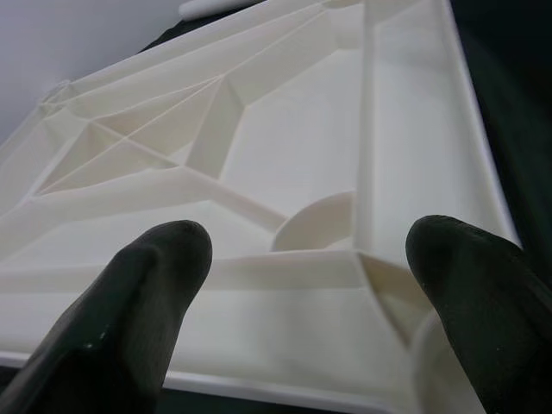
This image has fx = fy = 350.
Depth comparison between pixel <169, 325> and pixel <282, 106>: which is farther? -> pixel <282, 106>
Depth comparison between pixel <209, 41> and pixel <176, 255>: which is farther? -> pixel <209, 41>
Depth comparison between pixel <260, 348> and pixel <324, 48>: which is farther? -> pixel <324, 48>
Distance of pixel <450, 182> from the lens? -> 5.6 inches
Could you work out the distance between pixel <176, 255> and pixel <169, 325>? -> 0.6 inches
How far apart are pixel <282, 106> and pixel <209, 41> in real space, point to point? -> 4.0 inches
Between pixel <324, 48> and pixel <450, 182>, what's the distance? -> 6.1 inches
